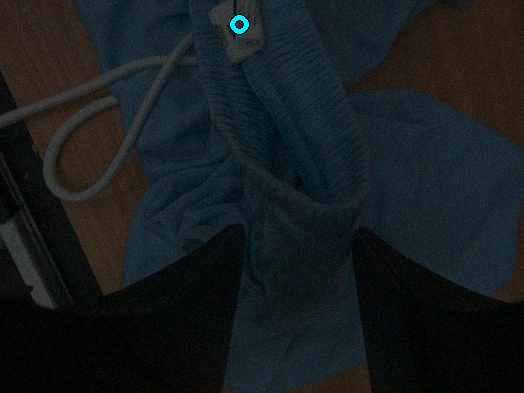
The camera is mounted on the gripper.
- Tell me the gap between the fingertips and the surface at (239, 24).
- The fingertips are 4.7 inches from the surface at (239, 24).
